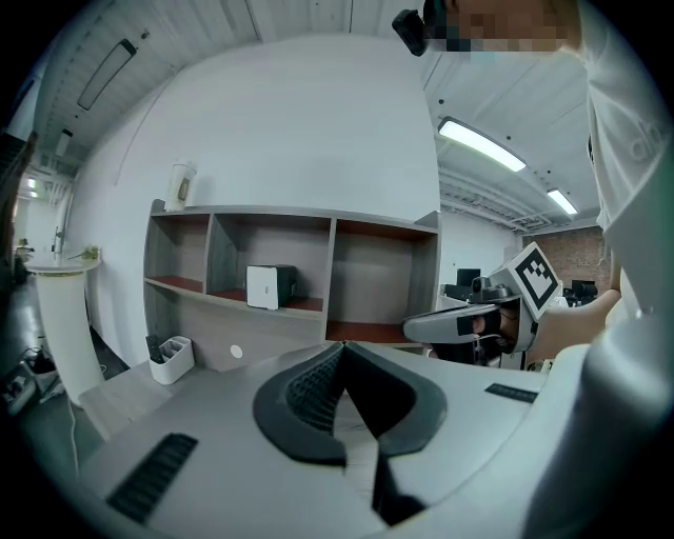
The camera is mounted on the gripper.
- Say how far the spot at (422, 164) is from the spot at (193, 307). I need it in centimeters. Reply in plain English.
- Straight-line distance, the spot at (422, 164) to the spot at (193, 307): 99.5 cm.
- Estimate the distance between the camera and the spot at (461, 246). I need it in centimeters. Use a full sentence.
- In camera coordinates, the spot at (461, 246) has a depth of 299.6 cm.
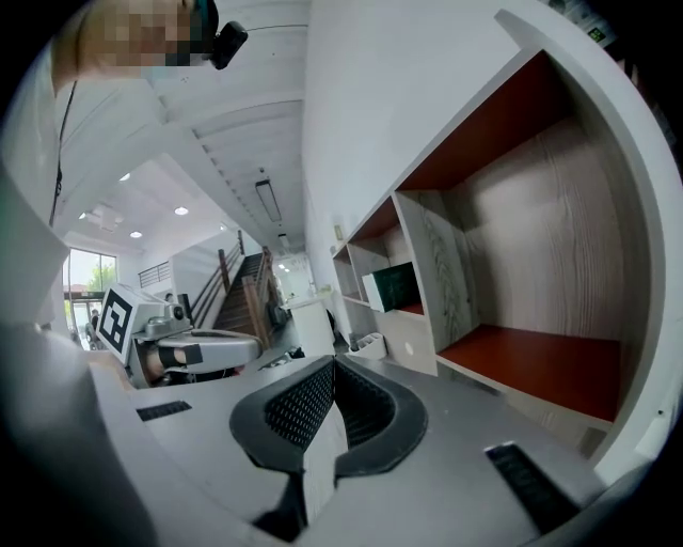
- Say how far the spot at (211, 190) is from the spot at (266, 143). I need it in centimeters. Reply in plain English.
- Straight-line distance, the spot at (211, 190) to the spot at (266, 143): 110.2 cm.
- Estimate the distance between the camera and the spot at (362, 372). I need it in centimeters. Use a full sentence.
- In camera coordinates, the spot at (362, 372) has a depth of 8.1 cm.
